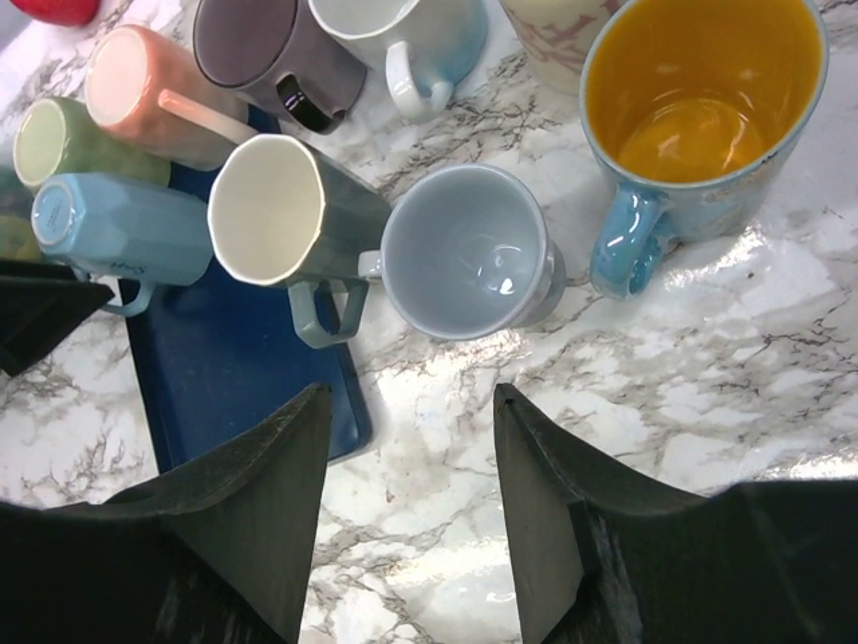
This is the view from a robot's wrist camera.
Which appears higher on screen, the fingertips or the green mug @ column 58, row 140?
The green mug @ column 58, row 140 is higher in the shot.

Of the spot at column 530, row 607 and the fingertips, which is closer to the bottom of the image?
The spot at column 530, row 607 is nearer the bottom of the image than the fingertips.

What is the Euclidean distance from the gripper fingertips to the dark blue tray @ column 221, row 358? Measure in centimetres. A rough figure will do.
About 34 centimetres.

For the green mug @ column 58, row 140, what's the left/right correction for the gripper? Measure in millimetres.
Estimate: 284 millimetres to the left.

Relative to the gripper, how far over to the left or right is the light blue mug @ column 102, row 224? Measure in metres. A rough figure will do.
That's 0.23 metres to the left.

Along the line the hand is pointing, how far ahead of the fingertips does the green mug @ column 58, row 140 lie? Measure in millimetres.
Roughly 293 millimetres.

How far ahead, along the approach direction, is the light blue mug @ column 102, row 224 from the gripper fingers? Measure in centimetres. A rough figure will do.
22 centimetres along the approach axis.

